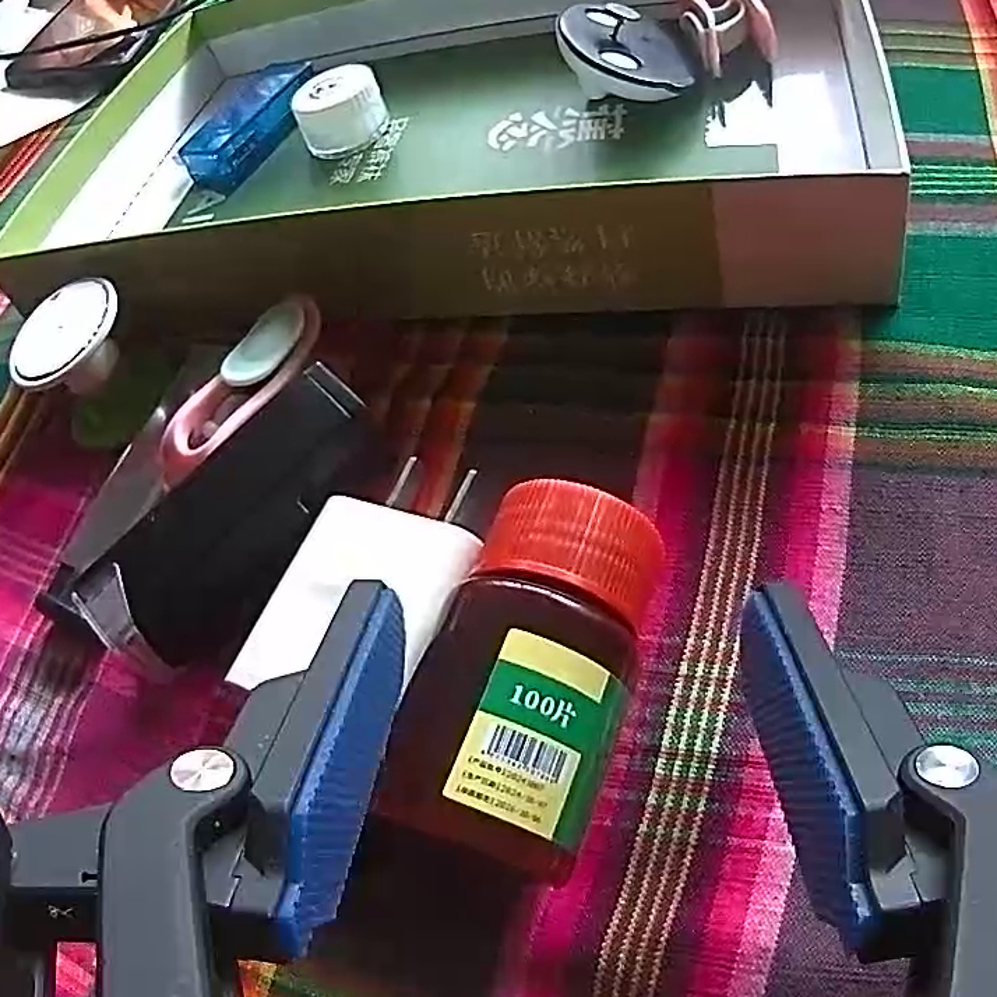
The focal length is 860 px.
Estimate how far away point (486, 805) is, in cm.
9.7
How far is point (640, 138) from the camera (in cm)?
22.5
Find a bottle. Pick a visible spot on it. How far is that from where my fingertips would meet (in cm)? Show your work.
Where the fingertips would meet: at (570, 622), depth: about 12.9 cm
Bottle: at (527, 675), depth: about 10.8 cm
Ahead = object depth - fingertip depth = 10.8 - 12.9 = -2.1 cm
Right of the fingertips: about -0.6 cm
Down from the fingertips: about 0.1 cm
Distance = sqrt(ahead^2 + right^2 + down^2) = sqrt((-2.1)^2 + (-0.6)^2 + 0.1^2) = 2.2 cm
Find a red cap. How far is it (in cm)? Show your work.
Pixel: (557, 531)
Edges: (496, 515), (660, 575)
Size in the image = sqrt((660 - 496)^2 + (575 - 515)^2) = 175 px
Actual size: about 2.7 cm
Depth = focal length * actual size / size in the image = 860 * 2.7 / 175 = 13.3 cm
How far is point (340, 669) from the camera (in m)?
0.095
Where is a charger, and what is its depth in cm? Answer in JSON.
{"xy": [418, 556], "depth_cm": 13.7}
